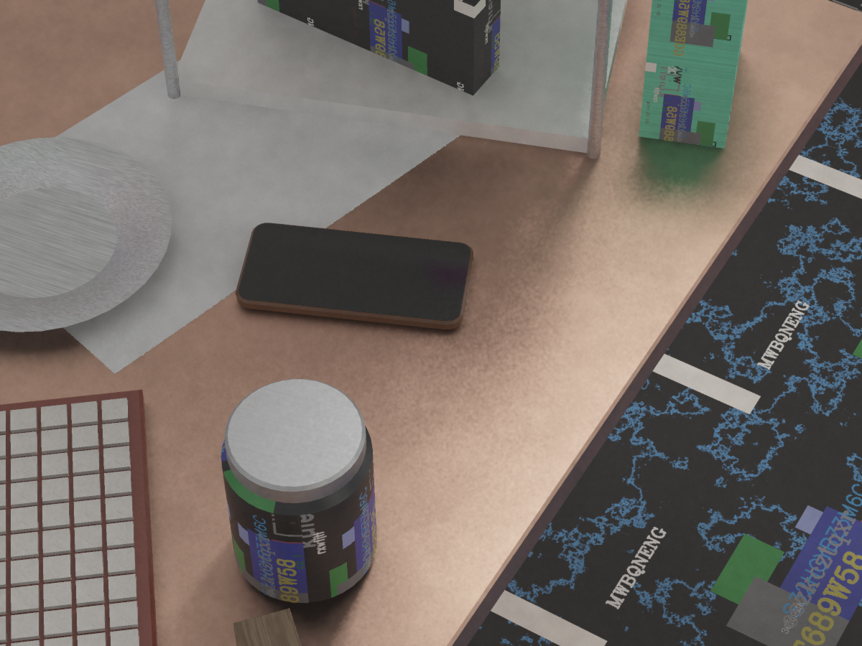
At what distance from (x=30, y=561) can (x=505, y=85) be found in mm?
501

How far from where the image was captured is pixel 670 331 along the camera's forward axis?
1374 mm

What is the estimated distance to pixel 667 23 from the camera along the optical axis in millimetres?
1390

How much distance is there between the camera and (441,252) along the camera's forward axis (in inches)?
54.93

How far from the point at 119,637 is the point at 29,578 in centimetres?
7.1

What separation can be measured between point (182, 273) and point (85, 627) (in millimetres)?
290

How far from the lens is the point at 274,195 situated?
1.441 metres

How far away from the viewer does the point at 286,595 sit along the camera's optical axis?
3.991ft

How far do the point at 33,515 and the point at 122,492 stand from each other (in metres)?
0.055

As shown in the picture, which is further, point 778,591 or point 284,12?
point 778,591

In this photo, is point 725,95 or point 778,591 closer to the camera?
point 725,95

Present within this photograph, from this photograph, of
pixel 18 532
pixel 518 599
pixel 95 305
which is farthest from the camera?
pixel 518 599

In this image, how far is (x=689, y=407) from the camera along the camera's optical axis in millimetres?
2230

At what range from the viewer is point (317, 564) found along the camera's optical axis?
46.92 inches

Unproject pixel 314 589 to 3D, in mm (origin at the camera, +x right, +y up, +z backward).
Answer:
(-68, -156, -1211)

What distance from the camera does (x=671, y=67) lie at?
4.659 ft

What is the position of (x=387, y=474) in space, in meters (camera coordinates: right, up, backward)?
(-0.027, -0.095, -1.288)
